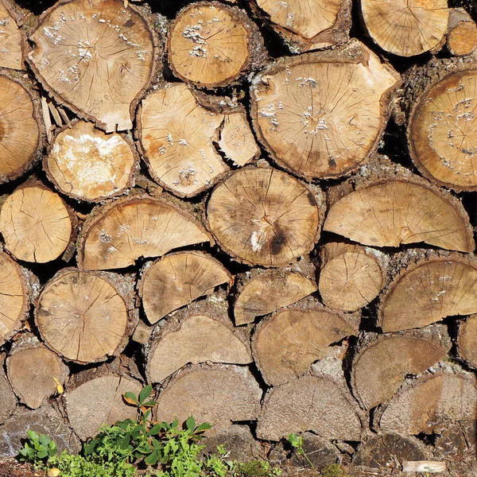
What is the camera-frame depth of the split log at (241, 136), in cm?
283.8
